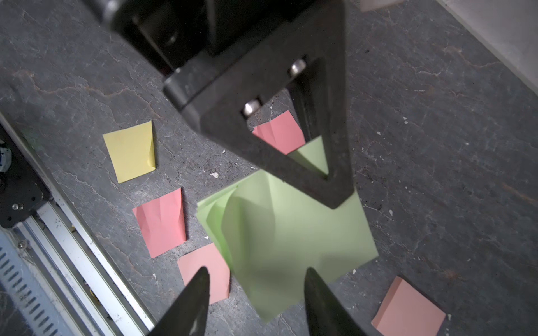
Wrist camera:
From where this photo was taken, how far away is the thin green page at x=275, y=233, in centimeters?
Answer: Around 9.7 centimetres.
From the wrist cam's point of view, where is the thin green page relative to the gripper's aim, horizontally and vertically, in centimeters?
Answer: Right by 0.8 centimetres, up by 1.7 centimetres.
